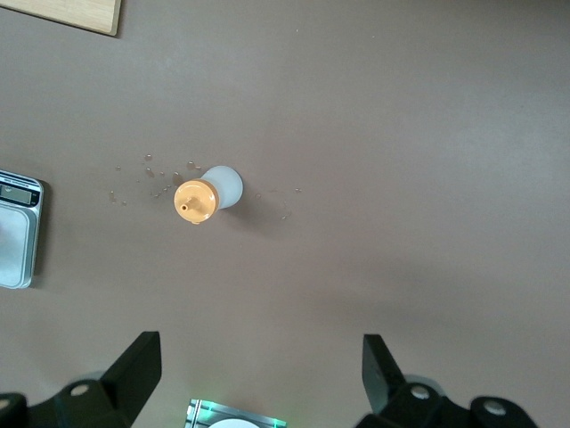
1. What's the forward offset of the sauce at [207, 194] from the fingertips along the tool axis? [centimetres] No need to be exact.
27
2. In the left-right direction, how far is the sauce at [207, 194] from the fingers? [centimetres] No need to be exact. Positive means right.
-9
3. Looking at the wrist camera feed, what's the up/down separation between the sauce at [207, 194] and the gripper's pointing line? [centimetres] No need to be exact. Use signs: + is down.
-5
